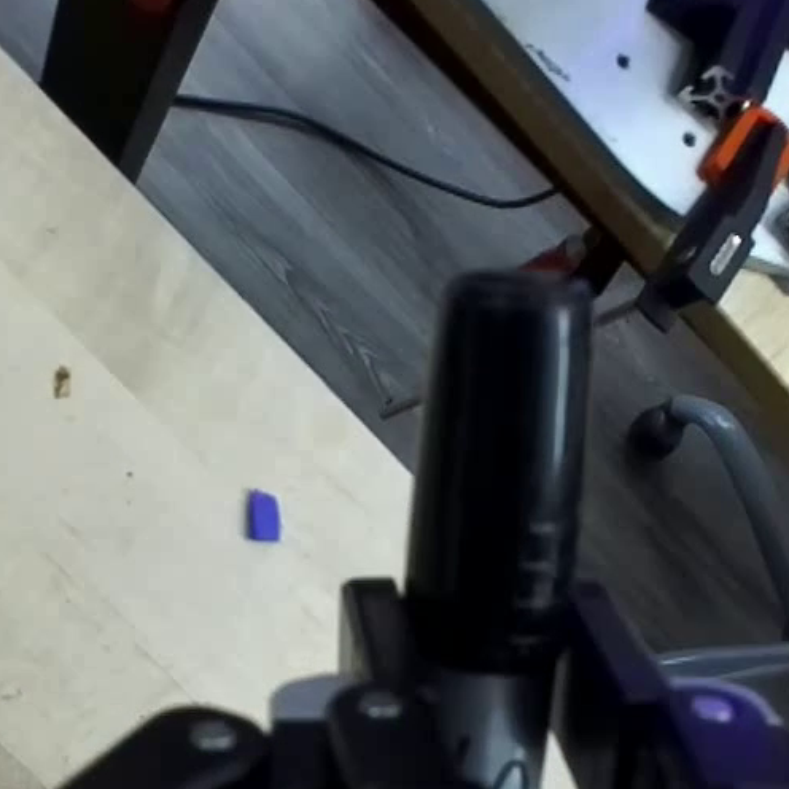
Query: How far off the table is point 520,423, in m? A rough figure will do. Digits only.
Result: 0.18
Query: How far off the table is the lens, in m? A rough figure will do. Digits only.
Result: 0.31
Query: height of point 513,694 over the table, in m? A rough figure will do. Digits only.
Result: 0.17
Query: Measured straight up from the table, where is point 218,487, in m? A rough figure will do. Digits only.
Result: 0.00
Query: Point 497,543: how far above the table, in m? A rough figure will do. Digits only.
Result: 0.18
